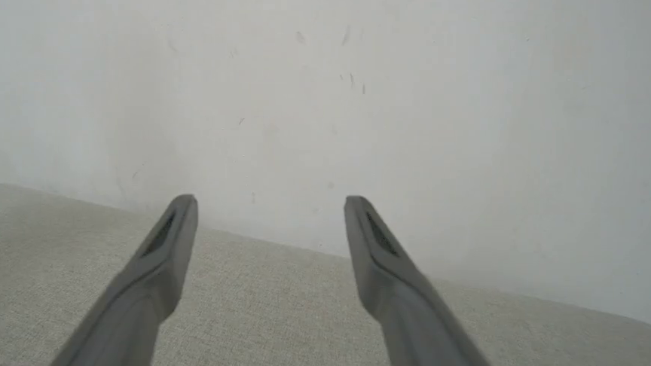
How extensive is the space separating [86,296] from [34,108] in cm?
52.3

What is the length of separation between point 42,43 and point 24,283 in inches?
18.86

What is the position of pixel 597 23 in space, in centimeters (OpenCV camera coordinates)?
(31.5, -18.6, 45.8)

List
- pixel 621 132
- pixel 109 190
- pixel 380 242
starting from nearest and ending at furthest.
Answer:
pixel 380 242, pixel 621 132, pixel 109 190

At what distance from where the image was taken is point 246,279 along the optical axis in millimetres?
379

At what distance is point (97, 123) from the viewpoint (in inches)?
24.22

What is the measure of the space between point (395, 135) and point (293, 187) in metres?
0.176

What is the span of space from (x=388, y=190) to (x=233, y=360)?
1.165 ft

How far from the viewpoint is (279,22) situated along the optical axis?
0.504m

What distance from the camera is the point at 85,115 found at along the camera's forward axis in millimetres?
612

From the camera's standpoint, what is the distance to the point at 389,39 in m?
0.493

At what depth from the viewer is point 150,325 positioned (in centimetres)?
7.3

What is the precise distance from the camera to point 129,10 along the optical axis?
527mm

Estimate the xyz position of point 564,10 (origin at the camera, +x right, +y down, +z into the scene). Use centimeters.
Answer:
(27.9, -20.3, 45.7)

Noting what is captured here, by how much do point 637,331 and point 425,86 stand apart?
35.5 cm

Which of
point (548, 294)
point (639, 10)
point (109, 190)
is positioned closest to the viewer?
point (639, 10)

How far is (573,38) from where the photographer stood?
466 millimetres

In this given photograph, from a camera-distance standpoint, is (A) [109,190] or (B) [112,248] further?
(A) [109,190]

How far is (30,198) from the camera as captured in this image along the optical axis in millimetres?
476

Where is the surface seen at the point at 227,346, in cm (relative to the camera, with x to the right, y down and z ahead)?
(-7.7, 12.8, 29.2)

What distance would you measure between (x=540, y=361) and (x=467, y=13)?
0.381m

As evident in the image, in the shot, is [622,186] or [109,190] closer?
[622,186]

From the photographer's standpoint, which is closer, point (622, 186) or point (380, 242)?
point (380, 242)
